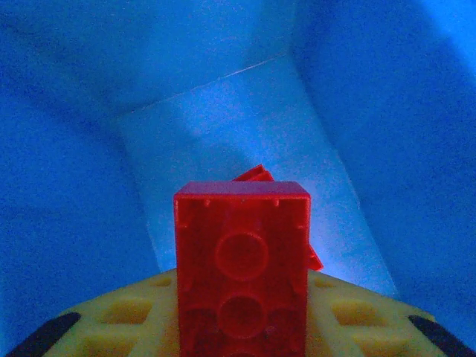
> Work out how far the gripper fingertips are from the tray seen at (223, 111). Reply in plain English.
0.126m.
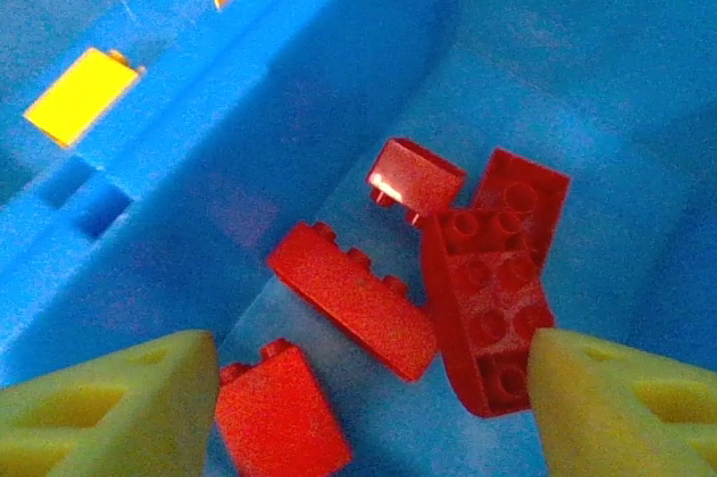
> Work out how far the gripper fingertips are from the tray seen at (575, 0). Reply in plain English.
0.158m.
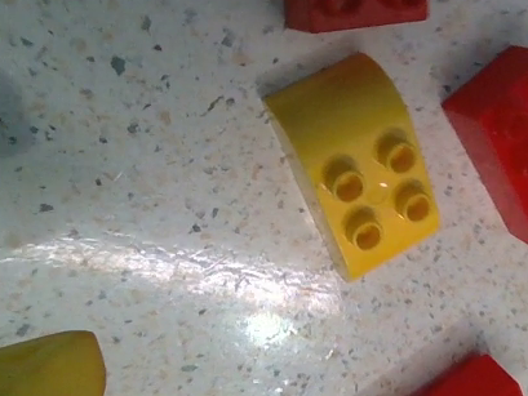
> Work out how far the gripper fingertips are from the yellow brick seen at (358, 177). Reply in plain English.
0.049m.
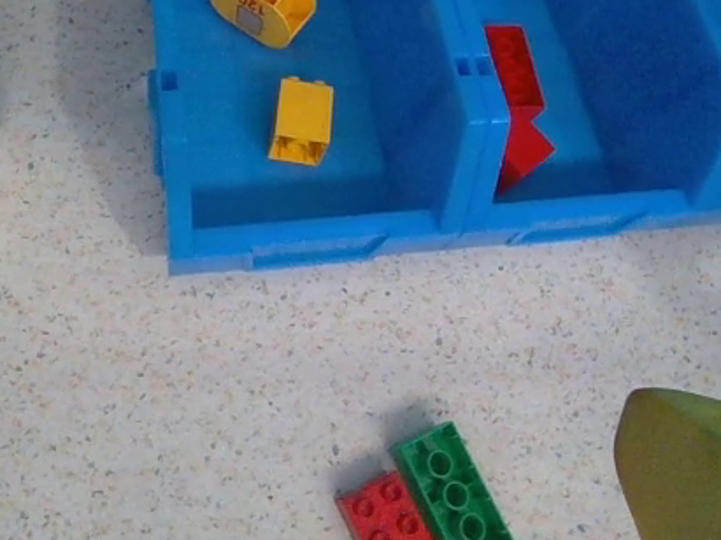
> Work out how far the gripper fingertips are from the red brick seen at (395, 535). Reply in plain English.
0.280m.
